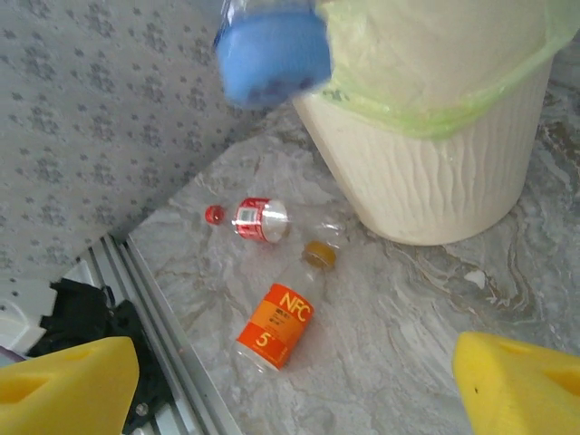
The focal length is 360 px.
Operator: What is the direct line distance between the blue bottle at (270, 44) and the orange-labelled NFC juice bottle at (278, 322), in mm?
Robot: 323 mm or so.
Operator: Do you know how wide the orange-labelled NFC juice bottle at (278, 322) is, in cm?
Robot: The orange-labelled NFC juice bottle at (278, 322): about 5.5 cm.
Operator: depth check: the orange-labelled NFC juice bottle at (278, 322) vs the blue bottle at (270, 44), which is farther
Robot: The orange-labelled NFC juice bottle is further away.
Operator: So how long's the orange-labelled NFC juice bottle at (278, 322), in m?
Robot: I'd guess 0.155 m.
